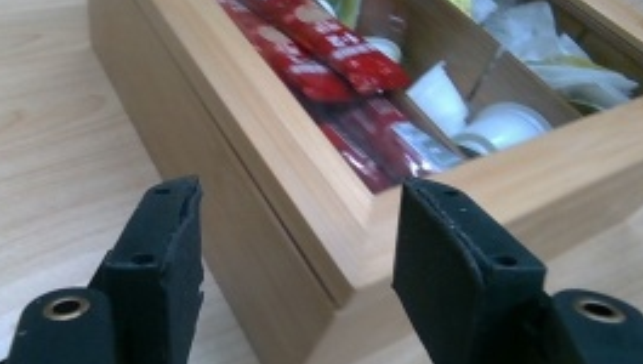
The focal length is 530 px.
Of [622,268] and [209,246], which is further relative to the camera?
[622,268]

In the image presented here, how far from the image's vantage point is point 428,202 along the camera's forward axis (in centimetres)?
9.5

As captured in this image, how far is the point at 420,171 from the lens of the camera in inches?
7.55

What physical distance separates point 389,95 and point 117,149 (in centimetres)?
13.6

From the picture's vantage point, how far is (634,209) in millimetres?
303

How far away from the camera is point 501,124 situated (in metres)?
0.250

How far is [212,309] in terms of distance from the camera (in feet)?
0.703

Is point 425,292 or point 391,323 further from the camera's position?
point 391,323

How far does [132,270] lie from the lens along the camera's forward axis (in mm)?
70

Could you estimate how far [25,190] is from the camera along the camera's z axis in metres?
0.223

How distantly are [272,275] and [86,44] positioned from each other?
20.5 cm

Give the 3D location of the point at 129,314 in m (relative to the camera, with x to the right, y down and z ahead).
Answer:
(-0.027, 0.019, 0.072)

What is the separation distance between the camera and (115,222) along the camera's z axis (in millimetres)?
227

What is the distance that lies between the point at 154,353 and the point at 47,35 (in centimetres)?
28.0

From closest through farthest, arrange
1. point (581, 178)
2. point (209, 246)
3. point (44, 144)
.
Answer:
point (581, 178) < point (209, 246) < point (44, 144)

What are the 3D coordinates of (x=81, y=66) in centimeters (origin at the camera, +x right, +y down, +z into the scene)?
(-13.6, -6.6, 28.2)

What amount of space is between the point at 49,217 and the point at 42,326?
180mm

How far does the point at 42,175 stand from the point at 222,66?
4.54 inches

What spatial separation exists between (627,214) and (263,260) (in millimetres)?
221

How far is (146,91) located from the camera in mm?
231

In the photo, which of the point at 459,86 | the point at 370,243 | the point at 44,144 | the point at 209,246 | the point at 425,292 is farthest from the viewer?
the point at 459,86

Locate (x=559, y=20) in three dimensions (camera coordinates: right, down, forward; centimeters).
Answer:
(12.2, -8.4, 29.4)

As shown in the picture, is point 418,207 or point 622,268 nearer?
point 418,207
